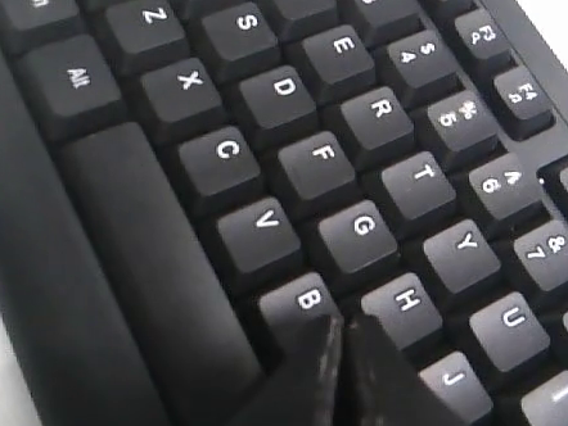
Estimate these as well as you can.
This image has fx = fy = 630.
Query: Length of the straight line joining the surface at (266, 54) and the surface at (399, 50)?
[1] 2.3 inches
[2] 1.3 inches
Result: [2] 1.3 inches
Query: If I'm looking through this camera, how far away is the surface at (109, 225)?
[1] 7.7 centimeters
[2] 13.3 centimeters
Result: [2] 13.3 centimeters
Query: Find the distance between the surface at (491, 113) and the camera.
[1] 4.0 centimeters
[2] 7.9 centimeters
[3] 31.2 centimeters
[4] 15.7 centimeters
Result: [4] 15.7 centimeters
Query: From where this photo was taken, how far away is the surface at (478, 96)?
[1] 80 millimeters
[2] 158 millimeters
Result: [2] 158 millimeters
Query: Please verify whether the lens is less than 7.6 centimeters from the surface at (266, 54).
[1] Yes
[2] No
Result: [2] No
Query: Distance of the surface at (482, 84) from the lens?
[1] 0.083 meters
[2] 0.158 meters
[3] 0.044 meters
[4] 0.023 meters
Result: [2] 0.158 meters
